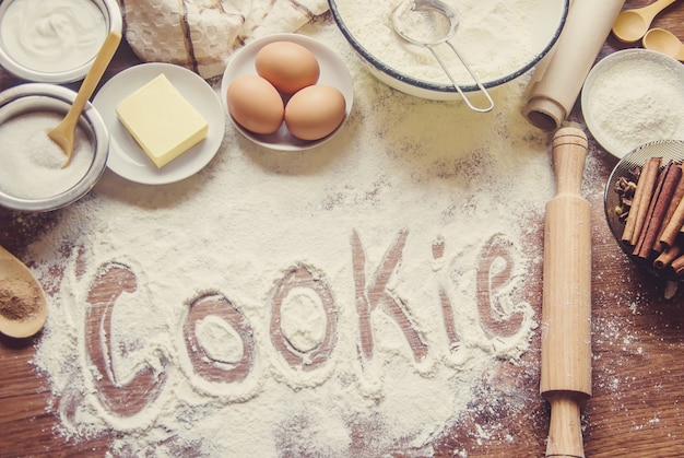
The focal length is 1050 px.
Q: Would you mind estimating how wide the white bowl with eggs near (304, 98) is? (in inches) Return JSON.
A: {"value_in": 4.6}
Q: 8 in: is the white ceramic bowl near (326, 77) wider than that? Return JSON.
A: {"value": false}
Q: At what distance from the camera does the yellow butter block near (162, 120) appear? (in inches) Return JSON.
A: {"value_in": 36.2}
Q: How wide is the yellow butter block near (162, 120), so I know how far to open the claw? (in inches) Return JSON.
A: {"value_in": 2.2}
